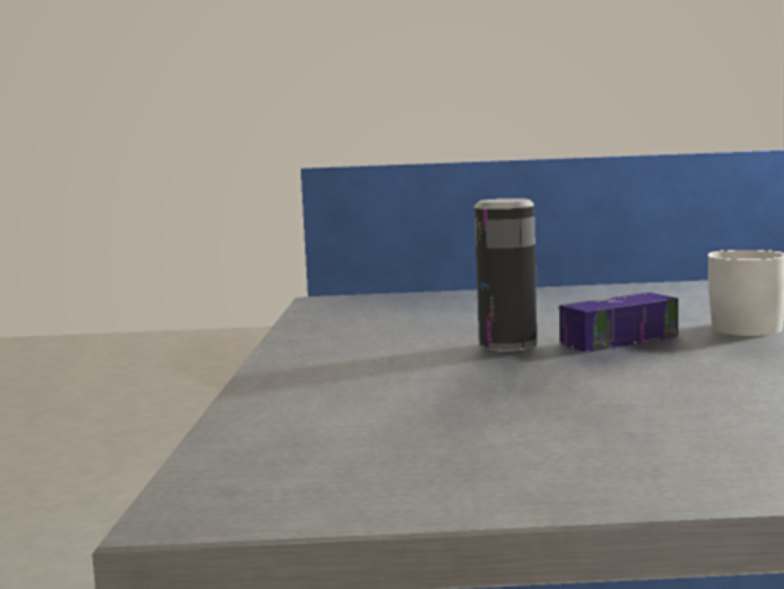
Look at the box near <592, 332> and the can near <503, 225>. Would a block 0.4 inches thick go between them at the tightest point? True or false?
True.

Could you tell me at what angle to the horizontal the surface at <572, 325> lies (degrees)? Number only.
90

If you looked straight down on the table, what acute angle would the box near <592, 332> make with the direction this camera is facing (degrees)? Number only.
66

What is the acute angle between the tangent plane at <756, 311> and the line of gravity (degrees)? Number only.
4

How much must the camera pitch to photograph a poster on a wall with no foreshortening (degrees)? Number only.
10

